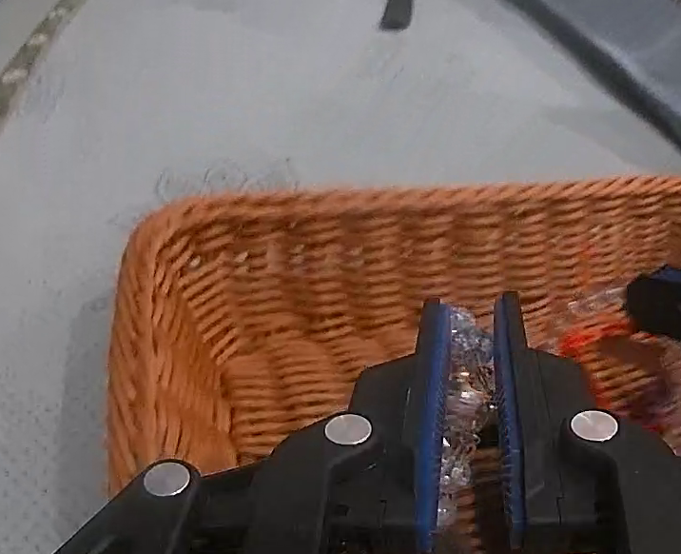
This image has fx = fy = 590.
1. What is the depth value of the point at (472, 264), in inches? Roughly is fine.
roughly 10 inches
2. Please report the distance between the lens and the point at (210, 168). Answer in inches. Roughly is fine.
roughly 14 inches
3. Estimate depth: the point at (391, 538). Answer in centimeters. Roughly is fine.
roughly 7 centimeters
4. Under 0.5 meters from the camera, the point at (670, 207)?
yes
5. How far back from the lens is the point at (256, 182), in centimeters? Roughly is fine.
roughly 35 centimeters
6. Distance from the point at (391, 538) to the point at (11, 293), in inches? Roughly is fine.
roughly 10 inches
